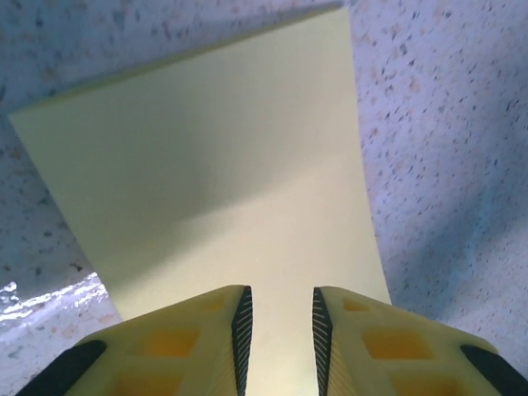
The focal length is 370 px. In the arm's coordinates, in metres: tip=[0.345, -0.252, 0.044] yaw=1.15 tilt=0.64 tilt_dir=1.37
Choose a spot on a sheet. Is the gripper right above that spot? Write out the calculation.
Sheet: pixel (212, 158)
Where the gripper would land: (222, 245)
Error right in the image ≈ -0.001 m
Error up in the image ≈ 0.030 m
Image right, in the arm's axes = (cos(yaw), sin(yaw)) = (cos(1.15), sin(1.15)) = (0.408, 0.913)
Image up, in the arm's axes = (-sin(yaw), cos(yaw)) = (-0.913, 0.408)
Move = error right × image right + error up × image up = -0.001 × (0.408, 0.913) + 0.030 × (-0.913, 0.408) = (-0.028, 0.011) m
Goal = tip + move = (0.345, -0.252) + (-0.028, 0.011) = (0.317, -0.241) m
Distance to move = √((-0.028)² + 0.011²) = 0.030 m
Lined up (within 0.02 m)? 0.030 ≥ 0.02, so no
